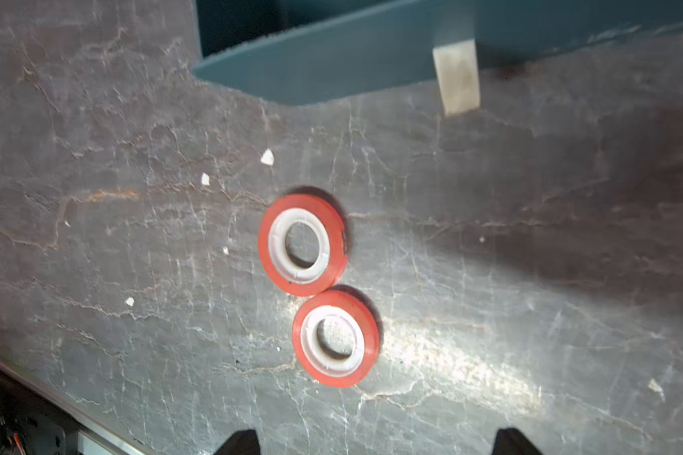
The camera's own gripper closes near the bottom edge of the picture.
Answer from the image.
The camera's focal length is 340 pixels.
Measured against the claw, the smaller roll at (338, 372) lies left.
Counting only the direction the gripper points, the smaller roll at (338, 372) is ahead of the jaw tips by 8.5 cm.
